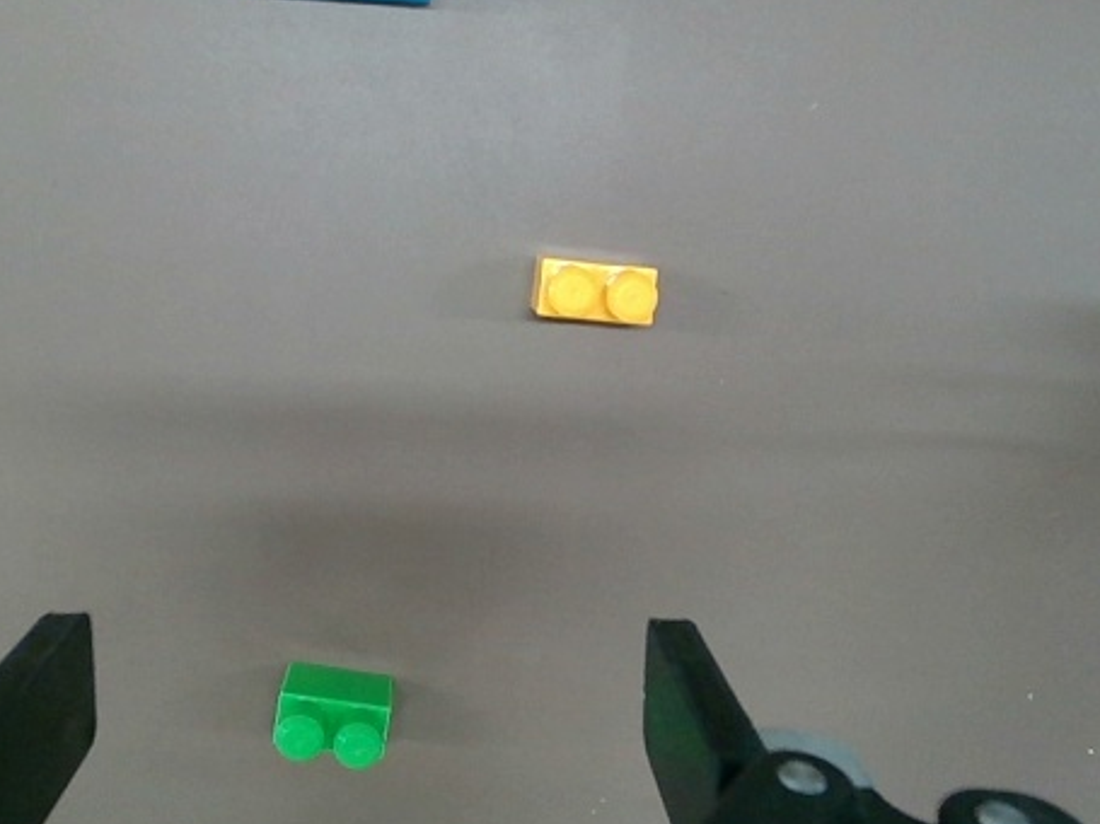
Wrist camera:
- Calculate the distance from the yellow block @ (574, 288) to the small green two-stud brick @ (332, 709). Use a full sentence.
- A straight line from the yellow block @ (574, 288) to the small green two-stud brick @ (332, 709) would be 267mm long.
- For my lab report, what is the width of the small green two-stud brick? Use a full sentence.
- The true width of the small green two-stud brick is 61mm.
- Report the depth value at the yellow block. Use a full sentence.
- The yellow block lies at roughly 495mm from the camera.
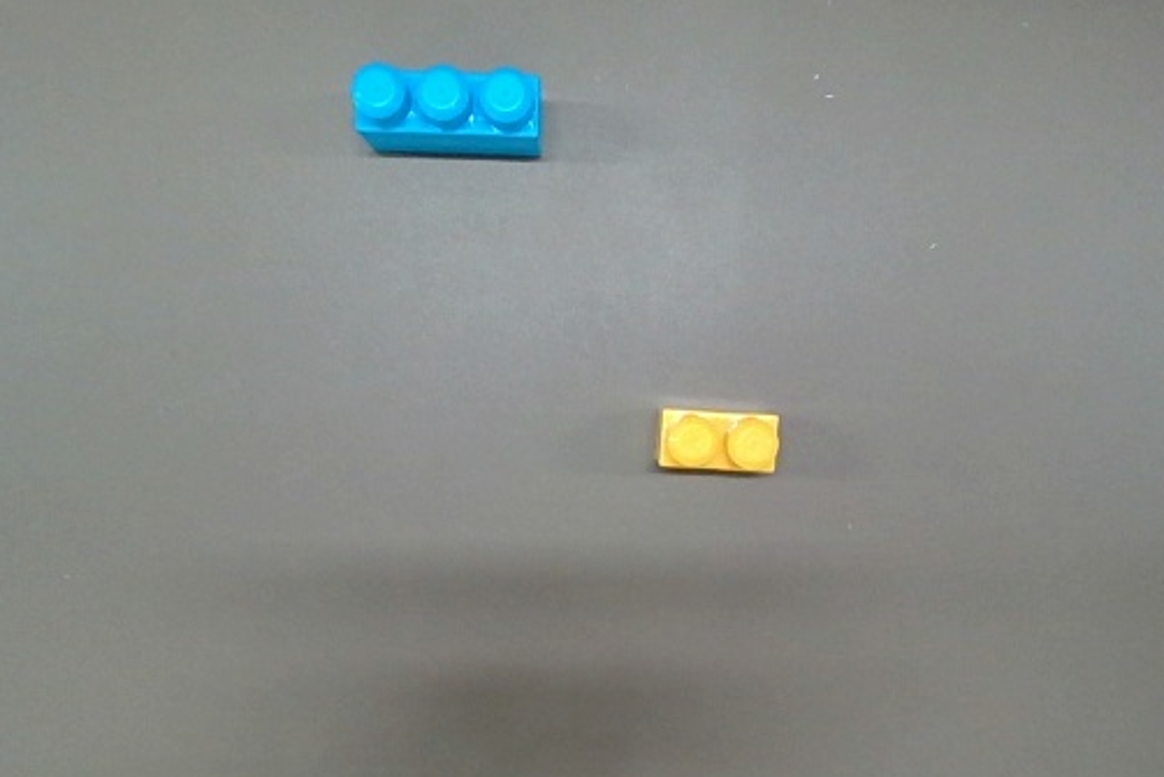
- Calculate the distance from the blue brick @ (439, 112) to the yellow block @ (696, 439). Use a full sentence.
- A straight line from the blue brick @ (439, 112) to the yellow block @ (696, 439) would be 211mm long.
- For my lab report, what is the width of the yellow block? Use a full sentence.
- The true width of the yellow block is 31mm.
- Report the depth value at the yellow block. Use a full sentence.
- The yellow block lies at roughly 471mm from the camera.
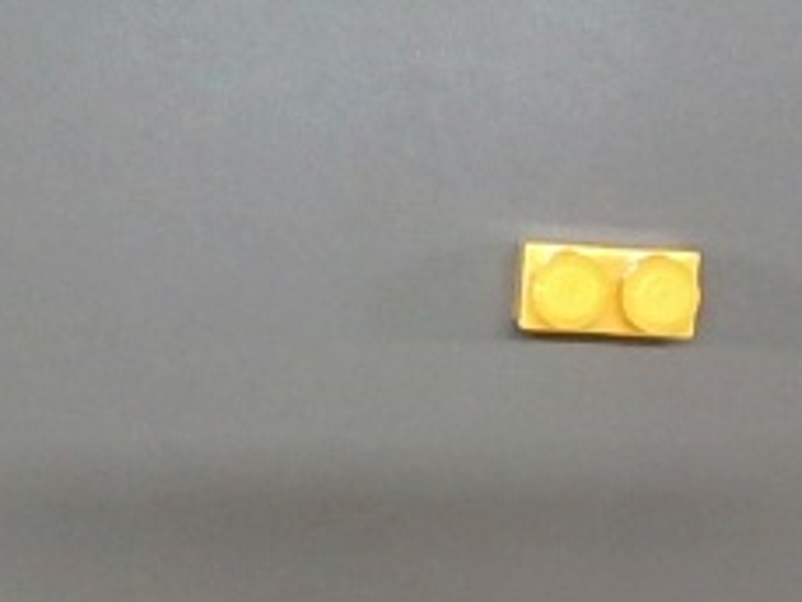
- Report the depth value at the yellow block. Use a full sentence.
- The yellow block lies at roughly 471mm from the camera.
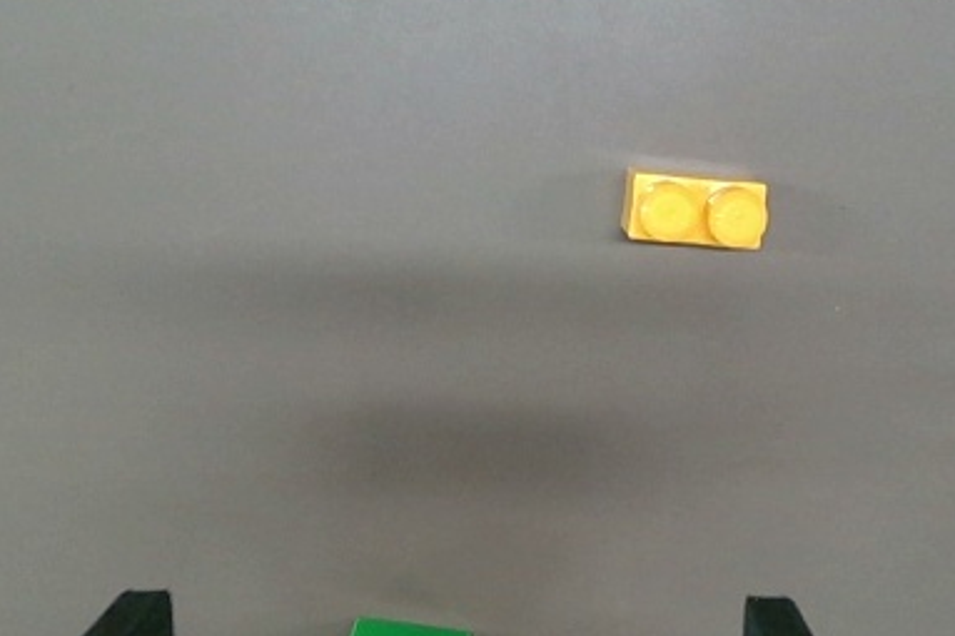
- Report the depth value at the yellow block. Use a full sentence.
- The yellow block lies at roughly 442mm from the camera.
